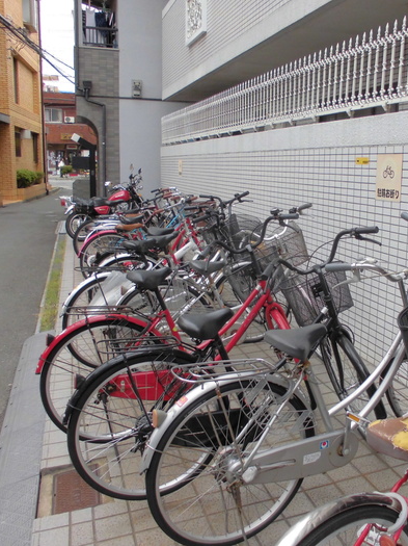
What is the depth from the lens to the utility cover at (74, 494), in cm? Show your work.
Opposite edges: (52, 498), (101, 498)
Physical size across the view ≈ 22.6 cm
Size in the image = 101 - 52 = 49 px
Focal length ≈ 550 px
Distance = focal length × physical size / size in the image = 550 × 22.6 / 49 = 253.7 cm
